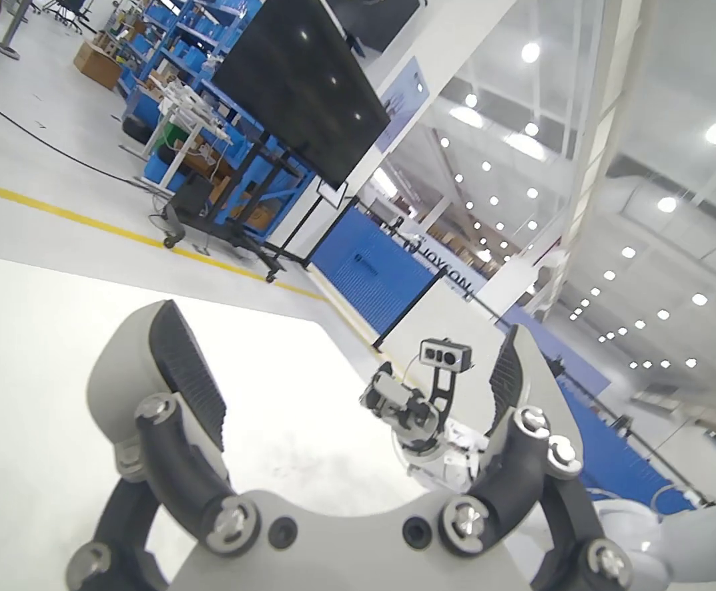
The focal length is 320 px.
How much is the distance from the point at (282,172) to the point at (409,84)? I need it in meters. 1.647 m
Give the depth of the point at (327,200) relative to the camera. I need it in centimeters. 325.2 cm
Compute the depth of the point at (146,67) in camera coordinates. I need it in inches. 183.1 in
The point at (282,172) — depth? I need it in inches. 126.1 in
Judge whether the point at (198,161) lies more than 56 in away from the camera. Yes
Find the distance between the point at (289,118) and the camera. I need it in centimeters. 237.5 cm
